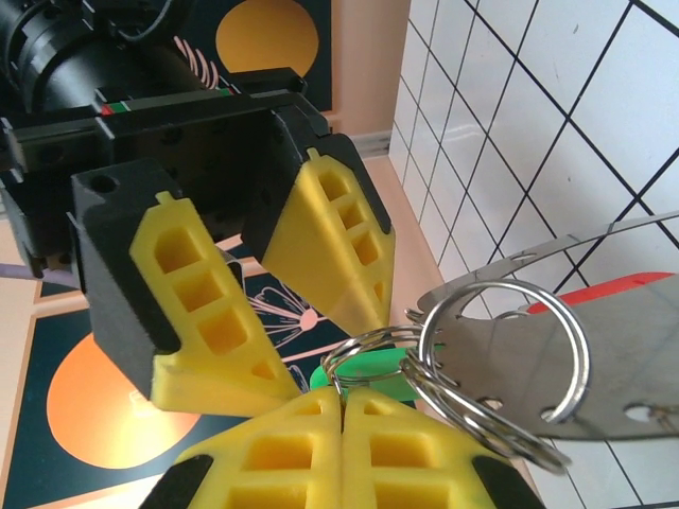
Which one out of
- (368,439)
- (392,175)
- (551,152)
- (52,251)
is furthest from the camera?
(392,175)

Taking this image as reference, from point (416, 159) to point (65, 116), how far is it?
696 millimetres

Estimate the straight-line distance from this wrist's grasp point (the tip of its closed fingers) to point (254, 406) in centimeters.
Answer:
2.7

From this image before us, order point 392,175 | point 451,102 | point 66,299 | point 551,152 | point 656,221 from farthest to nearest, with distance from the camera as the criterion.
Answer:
1. point 392,175
2. point 66,299
3. point 451,102
4. point 551,152
5. point 656,221

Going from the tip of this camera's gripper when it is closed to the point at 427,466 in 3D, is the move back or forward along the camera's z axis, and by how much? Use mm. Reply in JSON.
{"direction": "back", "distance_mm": 24}

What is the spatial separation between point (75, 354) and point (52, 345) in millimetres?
49

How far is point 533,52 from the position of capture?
1.321ft

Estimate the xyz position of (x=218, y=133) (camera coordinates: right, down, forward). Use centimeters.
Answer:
(-3.7, -3.8, 12.9)

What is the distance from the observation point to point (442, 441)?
0.068 m

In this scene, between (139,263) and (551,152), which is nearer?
(139,263)

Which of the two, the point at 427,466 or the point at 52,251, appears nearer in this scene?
the point at 427,466

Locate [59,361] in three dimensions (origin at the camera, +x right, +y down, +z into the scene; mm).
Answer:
(-464, 174, 695)

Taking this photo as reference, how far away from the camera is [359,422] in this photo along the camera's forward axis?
0.243 feet

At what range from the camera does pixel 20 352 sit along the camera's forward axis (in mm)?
704

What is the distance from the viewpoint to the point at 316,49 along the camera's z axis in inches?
29.66

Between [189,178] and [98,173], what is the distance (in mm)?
39

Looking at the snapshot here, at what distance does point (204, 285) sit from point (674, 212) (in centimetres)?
33.3

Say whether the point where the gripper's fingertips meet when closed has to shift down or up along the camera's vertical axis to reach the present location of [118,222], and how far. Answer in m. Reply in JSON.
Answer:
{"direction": "up", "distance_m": 0.042}

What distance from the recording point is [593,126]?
1.143ft

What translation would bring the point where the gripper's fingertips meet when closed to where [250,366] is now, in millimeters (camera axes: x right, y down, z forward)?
(-23, -7, 9)

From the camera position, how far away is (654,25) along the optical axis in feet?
0.927

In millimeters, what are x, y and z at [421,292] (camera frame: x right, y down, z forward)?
(155, 65, 772)

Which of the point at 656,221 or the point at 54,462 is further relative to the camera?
the point at 54,462

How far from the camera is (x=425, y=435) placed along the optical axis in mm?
71

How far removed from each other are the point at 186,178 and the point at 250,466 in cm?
9.7

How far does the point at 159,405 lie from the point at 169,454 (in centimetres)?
60.4

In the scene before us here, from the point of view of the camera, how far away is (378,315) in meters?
0.133
